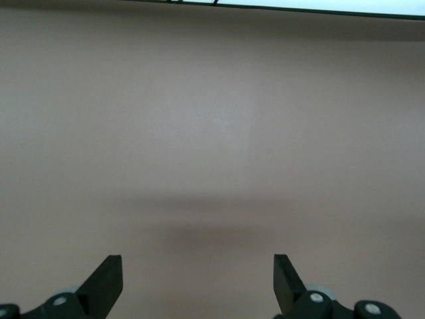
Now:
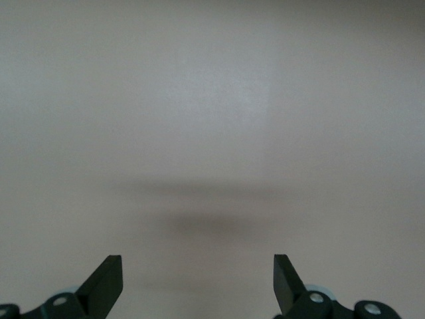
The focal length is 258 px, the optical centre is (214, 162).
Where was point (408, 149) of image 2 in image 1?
[384, 178]
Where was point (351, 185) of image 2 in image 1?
[333, 214]
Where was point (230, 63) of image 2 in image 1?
[212, 104]
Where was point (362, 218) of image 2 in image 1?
[346, 245]
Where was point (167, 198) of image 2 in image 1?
[157, 233]
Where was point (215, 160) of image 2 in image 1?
[202, 195]
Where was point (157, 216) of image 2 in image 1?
[147, 252]
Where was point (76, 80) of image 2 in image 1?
[67, 124]
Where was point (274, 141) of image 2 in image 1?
[257, 175]
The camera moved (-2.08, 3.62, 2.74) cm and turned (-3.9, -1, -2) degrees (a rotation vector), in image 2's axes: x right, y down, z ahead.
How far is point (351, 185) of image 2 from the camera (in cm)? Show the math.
In image 1: (333, 214)
Lens distortion: small
Corrected for the turn = (333, 214) rotated by (3.9, 1, 2) degrees = (335, 200)
Disparity in x = 335 − 351 = -16 px
Pixels from centre = 335 − 214 = 121 px
Depth = (focal length × move right − pixels from centre × move ahead) ÷ disparity = (258 × (-2.08) − 121 × 2.74) ÷ (-16) = (-536.64 − 331.54) ÷ (-16) = -868.18 ÷ (-16) = 54.3 cm
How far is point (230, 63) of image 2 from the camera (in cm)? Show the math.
In image 1: (212, 104)
Lens distortion: small
Corrected for the turn = (212, 104) rotated by (3.9, 1, 2) degrees = (219, 85)
Disparity in y = 85 − 63 = 22 px
Pixels from centre = 85 − 162 = -77 px
Depth = (focal length × move down − pixels from centre × move ahead) ÷ disparity = (258 × 3.62 − (-77) × 2.74) ÷ 22 = (933.96 − (-210.98)) ÷ 22 = 1144.94 ÷ 22 = 52.0 cm
